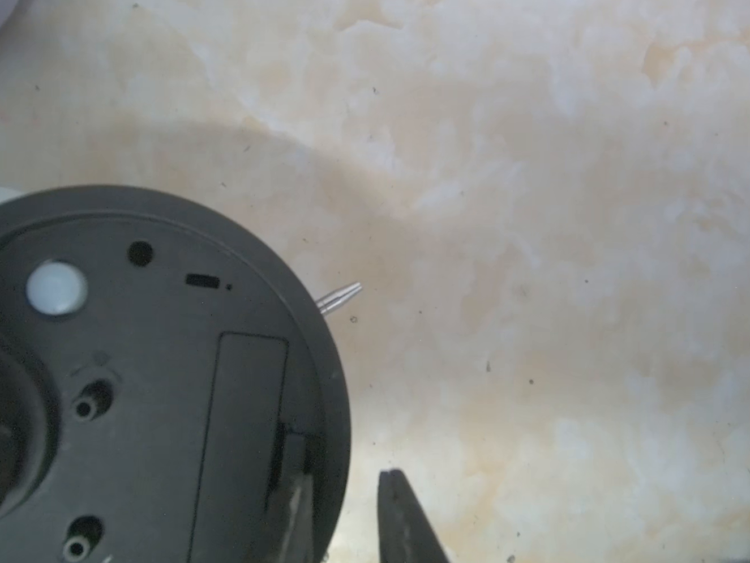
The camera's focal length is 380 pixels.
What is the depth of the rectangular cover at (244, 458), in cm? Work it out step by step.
Physical span: about 1.6 cm
Endpoints: (203, 453), (274, 462)
Span in pixels = sqrt((274 - 203)^2 + (462 - 453)^2) = 72 px
Distance from the camera = focal length * physical span / span in pixels = 380 * 1.6 / 72 = 8.4 cm
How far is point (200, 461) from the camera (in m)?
0.088
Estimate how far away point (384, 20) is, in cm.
15.9
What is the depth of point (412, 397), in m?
0.154
